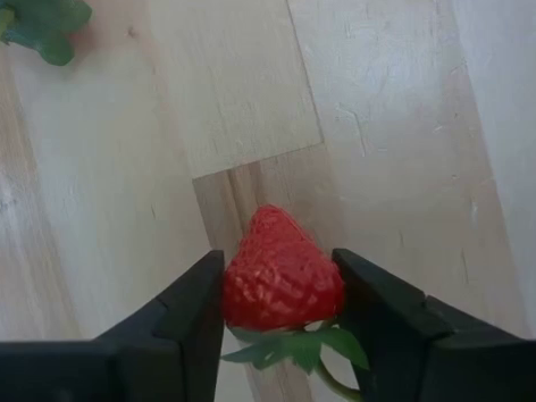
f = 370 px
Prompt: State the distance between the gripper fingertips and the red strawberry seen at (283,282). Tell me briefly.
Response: Measured at the fingertips, my distance to the red strawberry seen at (283,282) is 0.9 in.

